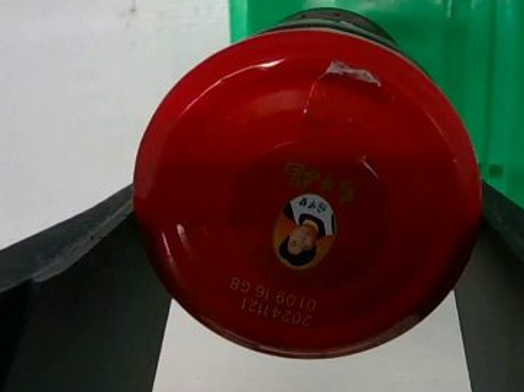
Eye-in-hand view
(1) gripper aperture needed for the red-capped jar?
A: 66 millimeters
B: 119 millimeters
Solution: A
(2) How far does the red-capped jar lie from the point of view of this shot?
A: 105 millimeters
B: 51 millimeters
C: 25 millimeters
D: 12 millimeters
Solution: A
